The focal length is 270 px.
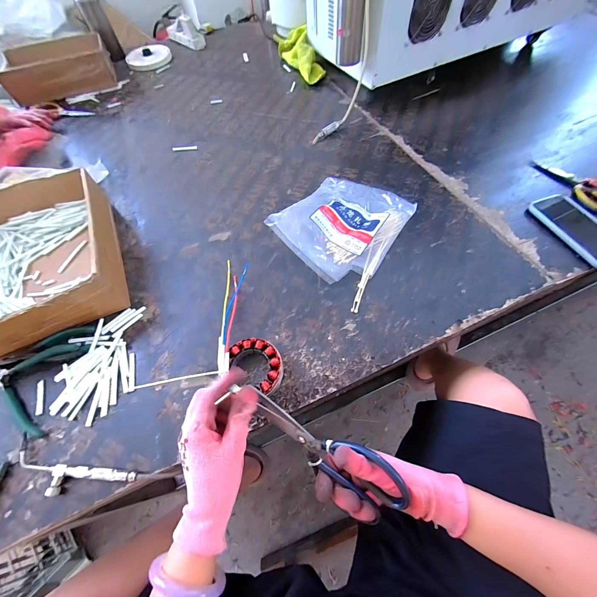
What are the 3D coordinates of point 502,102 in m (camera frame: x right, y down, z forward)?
(0.559, -0.538, 0.733)

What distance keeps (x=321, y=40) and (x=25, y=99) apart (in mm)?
904

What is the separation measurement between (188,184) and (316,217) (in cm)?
34.3

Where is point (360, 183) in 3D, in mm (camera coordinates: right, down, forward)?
(136, -252, 586)

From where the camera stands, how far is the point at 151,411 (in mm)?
375

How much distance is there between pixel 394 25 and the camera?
2.030 feet

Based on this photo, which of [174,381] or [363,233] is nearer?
[174,381]

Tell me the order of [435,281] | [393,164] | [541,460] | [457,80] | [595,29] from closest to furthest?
[541,460] < [435,281] < [393,164] < [457,80] < [595,29]

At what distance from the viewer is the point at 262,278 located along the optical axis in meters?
0.479

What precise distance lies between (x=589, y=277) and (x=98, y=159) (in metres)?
1.477

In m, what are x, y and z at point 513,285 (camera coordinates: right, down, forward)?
(0.357, -0.021, 0.443)

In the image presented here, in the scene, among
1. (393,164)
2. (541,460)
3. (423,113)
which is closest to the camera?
(541,460)

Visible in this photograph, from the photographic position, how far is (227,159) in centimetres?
67.2

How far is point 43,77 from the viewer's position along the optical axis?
0.800 metres

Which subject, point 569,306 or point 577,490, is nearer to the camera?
point 577,490

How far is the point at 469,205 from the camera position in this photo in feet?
1.782

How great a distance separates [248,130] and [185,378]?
670 mm

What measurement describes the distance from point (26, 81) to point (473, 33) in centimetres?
127.1

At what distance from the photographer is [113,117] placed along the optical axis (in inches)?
31.59

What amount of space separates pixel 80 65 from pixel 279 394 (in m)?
1.168

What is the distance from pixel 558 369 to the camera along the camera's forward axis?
89.5 cm

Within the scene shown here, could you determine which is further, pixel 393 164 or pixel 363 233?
pixel 393 164

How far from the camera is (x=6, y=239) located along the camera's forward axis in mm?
526
